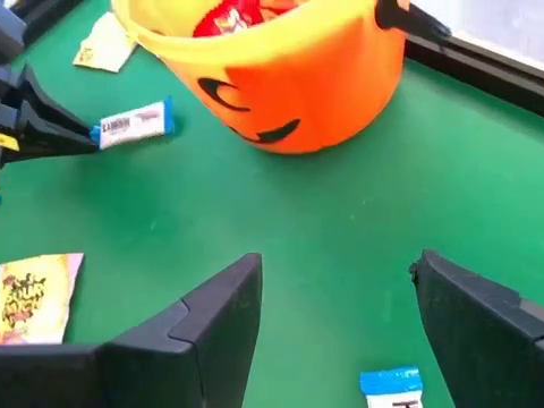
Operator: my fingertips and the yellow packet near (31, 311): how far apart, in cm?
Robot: 29.1 centimeters
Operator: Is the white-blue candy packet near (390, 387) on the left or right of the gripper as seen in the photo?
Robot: right
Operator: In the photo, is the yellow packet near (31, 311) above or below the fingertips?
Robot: below
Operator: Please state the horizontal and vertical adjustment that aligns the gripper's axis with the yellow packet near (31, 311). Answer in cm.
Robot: left: 22.5 centimeters, down: 12.1 centimeters
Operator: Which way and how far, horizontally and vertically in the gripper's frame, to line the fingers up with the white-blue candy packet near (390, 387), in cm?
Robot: right: 3.5 centimeters, down: 11.1 centimeters
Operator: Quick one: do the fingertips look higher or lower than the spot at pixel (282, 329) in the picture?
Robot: higher
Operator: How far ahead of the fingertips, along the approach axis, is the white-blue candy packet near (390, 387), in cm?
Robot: 5.8 centimeters
